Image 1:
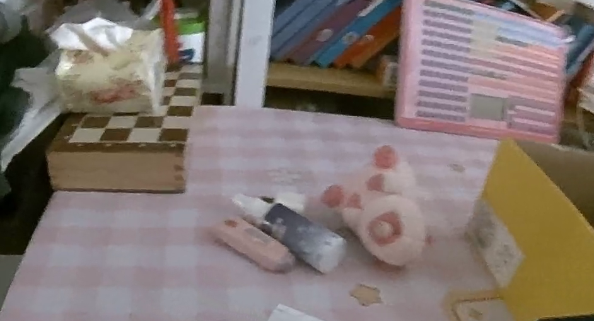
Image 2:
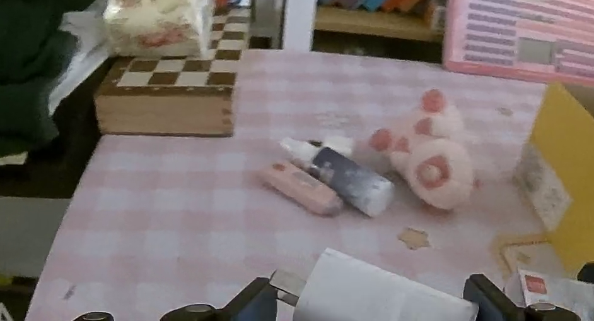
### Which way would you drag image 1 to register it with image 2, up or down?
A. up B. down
A

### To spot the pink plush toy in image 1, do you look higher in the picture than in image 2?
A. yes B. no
B

